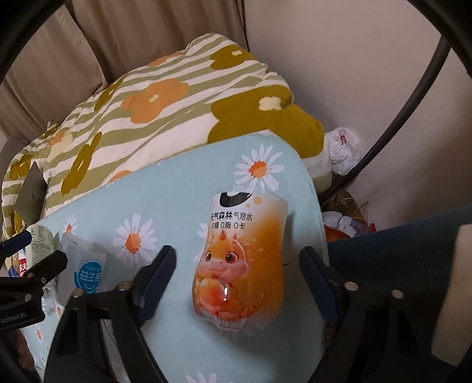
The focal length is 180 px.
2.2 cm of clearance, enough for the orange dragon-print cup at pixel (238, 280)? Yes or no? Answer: no
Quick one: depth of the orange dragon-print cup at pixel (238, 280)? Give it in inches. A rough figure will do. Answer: The orange dragon-print cup at pixel (238, 280) sits about 4 in away.
